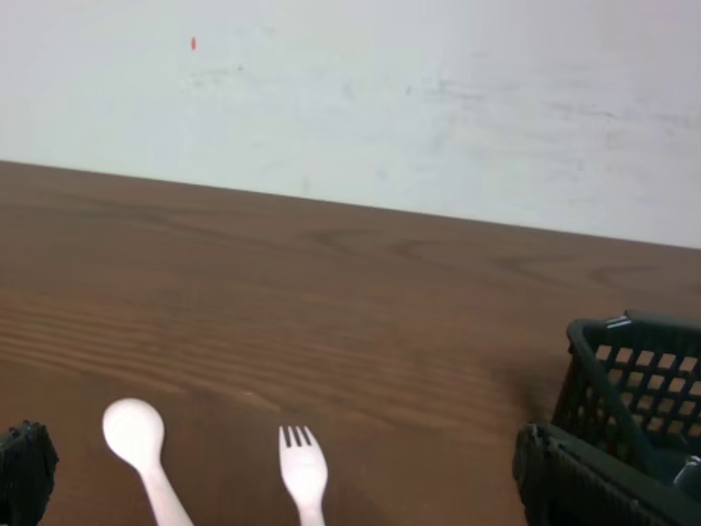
Tell me whether the spoon located at (150, 461) is left or right of the end effector.
Relative to the end effector, the spoon located at (150, 461) falls on the left.
The spoon located at (150, 461): how far in front of the fingers, along the direction the hand points?
The along-axis distance from the fingertips to the spoon located at (150, 461) works out to 132 millimetres.
